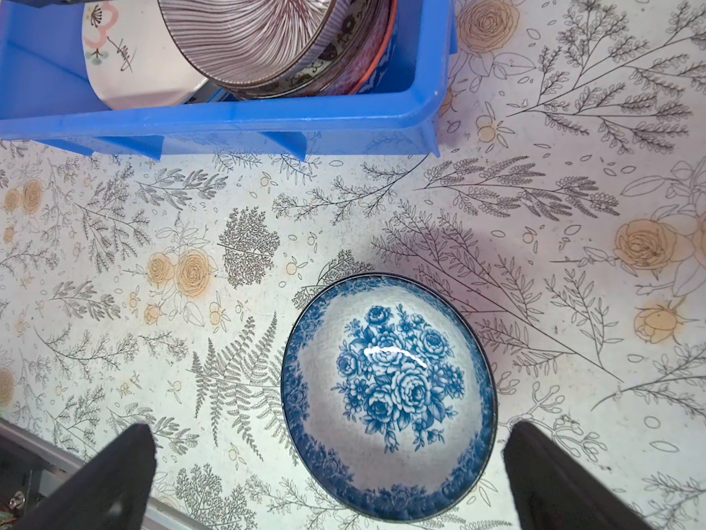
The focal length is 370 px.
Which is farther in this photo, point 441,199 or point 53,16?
point 53,16

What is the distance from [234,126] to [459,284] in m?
0.165

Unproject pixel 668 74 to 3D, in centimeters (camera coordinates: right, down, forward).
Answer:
(17.7, -10.1, 21.1)

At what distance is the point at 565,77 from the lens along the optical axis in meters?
0.228

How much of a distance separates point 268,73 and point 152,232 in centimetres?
22.3

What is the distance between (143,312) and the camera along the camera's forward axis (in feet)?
1.102

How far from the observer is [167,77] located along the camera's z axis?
0.291 m

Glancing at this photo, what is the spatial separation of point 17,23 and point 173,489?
389 mm

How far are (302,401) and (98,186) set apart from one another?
1.035ft

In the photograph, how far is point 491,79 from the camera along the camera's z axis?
0.242m

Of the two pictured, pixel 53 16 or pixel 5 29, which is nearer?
pixel 5 29

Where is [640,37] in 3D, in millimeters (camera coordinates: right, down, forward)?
(166, -124, 216)

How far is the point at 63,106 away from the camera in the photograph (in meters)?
0.318

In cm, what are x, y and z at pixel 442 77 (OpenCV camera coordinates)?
(3.8, -7.6, 15.5)

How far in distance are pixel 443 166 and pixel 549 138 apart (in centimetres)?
6.4

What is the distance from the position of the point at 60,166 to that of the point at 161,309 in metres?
0.219

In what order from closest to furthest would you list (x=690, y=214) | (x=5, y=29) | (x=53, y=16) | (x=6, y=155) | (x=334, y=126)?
(x=334, y=126), (x=690, y=214), (x=5, y=29), (x=53, y=16), (x=6, y=155)

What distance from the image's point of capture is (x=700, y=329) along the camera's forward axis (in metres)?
0.205

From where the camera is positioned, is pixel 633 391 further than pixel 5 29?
No

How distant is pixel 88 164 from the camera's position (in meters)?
0.374

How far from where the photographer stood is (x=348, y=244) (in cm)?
27.1

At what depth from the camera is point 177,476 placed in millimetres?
313

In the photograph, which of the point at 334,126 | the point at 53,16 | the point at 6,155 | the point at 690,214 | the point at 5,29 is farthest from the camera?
the point at 6,155
